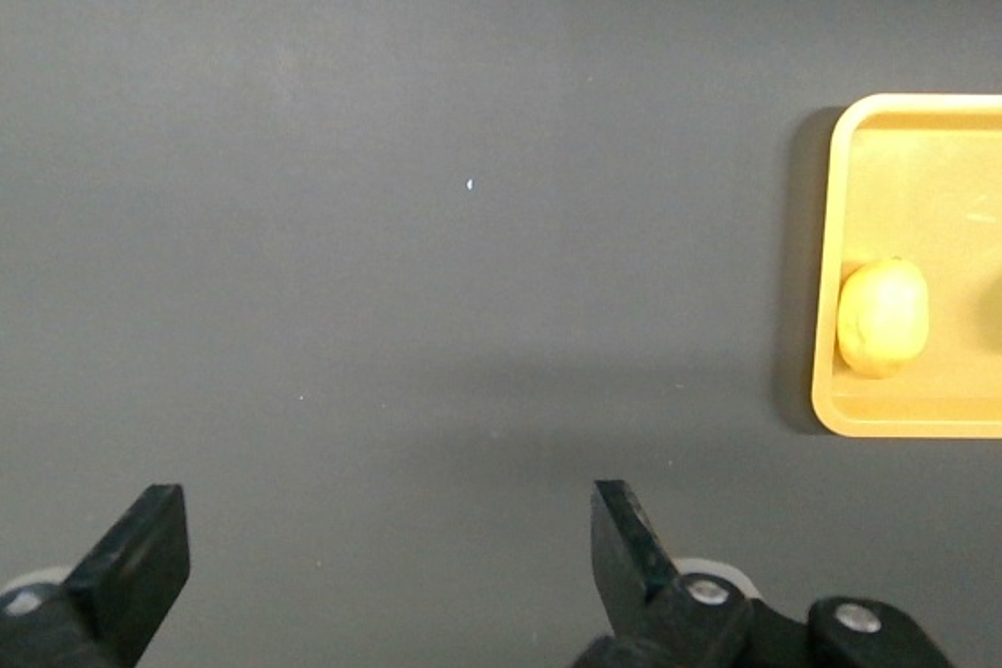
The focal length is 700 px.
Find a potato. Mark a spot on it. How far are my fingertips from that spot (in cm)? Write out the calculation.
Where the fingertips would meet: pixel (391, 528), depth ≈ 16.4 cm
Potato: pixel (883, 316), depth ≈ 51.1 cm
Ahead = object depth − fingertip depth = 51.1 − 16.4 = 34.7 cm
Right of the fingertips ≈ 34.3 cm
Down from the fingertips ≈ -2.5 cm
Distance = √(ahead² + right² + down²) = √(34.7² + 34.3² + (-2.5)²) = 48.9 cm
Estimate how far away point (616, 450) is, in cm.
57.6
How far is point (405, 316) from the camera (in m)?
0.56
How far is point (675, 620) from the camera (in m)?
0.10
